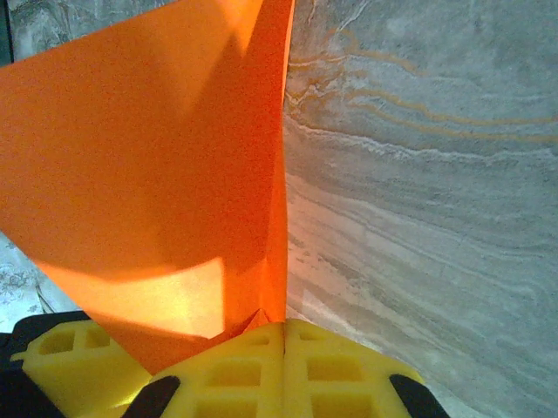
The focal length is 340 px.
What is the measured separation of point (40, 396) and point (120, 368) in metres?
0.026

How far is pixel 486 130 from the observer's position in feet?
0.211

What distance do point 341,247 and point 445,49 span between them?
54 mm

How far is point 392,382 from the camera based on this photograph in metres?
0.060

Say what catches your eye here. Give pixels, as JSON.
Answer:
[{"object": "paper plane", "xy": [158, 148]}]

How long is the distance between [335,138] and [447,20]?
3.5 centimetres

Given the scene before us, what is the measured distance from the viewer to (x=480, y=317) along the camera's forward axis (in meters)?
0.074

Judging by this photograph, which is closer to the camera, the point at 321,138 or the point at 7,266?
the point at 321,138

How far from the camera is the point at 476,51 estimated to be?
6.2cm

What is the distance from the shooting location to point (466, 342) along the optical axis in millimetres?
78

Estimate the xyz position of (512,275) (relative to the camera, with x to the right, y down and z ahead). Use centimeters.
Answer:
(4.7, 1.3, 6.8)

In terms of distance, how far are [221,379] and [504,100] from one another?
78 millimetres

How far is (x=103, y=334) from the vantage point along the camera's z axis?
0.406ft

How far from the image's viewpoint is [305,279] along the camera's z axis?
0.110 meters

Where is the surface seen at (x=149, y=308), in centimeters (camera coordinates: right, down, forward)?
(-3.3, 2.5, 8.5)

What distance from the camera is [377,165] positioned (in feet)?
0.269

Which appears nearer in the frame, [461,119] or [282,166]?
[461,119]

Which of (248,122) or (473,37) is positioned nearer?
(473,37)
